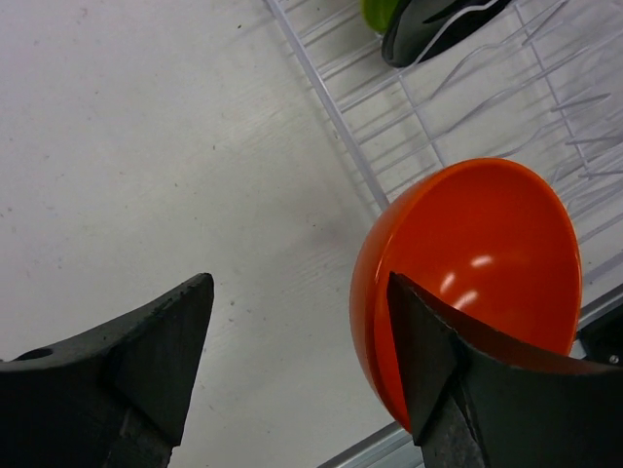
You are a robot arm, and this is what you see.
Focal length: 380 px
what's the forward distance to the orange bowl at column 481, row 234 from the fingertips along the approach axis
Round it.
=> 5 centimetres
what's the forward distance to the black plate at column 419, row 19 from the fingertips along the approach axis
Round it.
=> 17 centimetres
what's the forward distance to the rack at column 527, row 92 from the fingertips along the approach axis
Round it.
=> 24 centimetres
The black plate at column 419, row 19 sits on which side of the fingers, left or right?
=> right
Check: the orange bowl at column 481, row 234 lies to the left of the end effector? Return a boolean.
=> false
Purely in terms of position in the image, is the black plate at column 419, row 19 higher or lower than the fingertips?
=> higher
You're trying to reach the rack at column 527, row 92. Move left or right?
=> right
